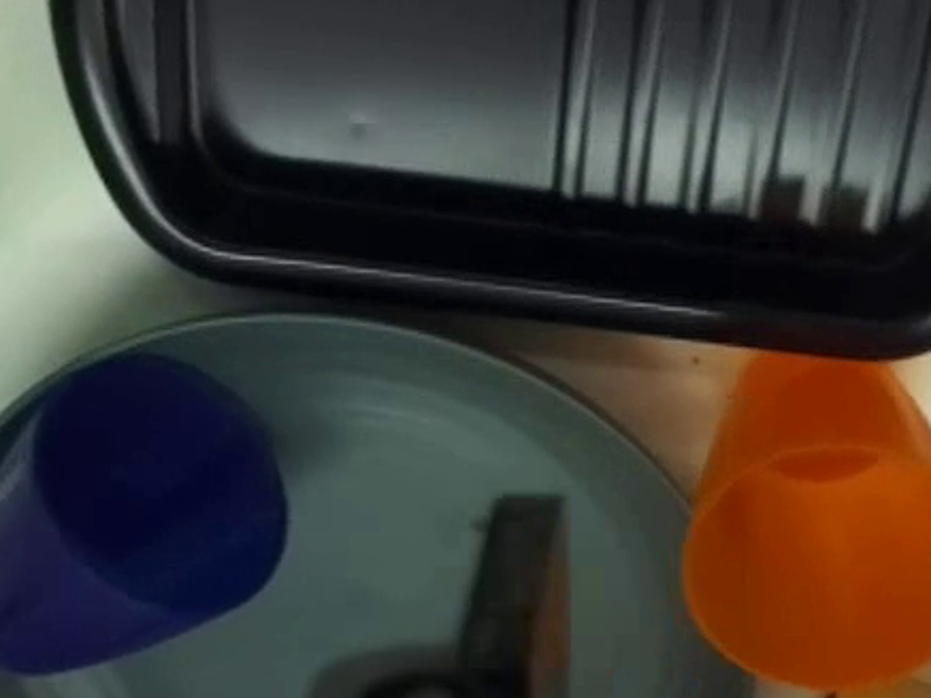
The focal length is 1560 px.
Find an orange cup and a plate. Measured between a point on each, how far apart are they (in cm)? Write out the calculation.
Orange cup: at (831, 539), depth ~ 45.8 cm
Plate: at (395, 450), depth ~ 47.4 cm
Offset across the image ~ 13.3 cm
Depth offset = 47.4 - 45.8 = 1.6 cm
Total distance = sqrt(offset across the image**2 + depth offset**2) = sqrt(13.3**2 + 1.6**2) = 13.4 cm
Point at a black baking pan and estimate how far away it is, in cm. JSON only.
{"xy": [569, 7], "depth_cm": 40.7}
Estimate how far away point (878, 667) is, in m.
0.42
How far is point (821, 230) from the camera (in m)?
0.44
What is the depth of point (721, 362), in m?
0.46
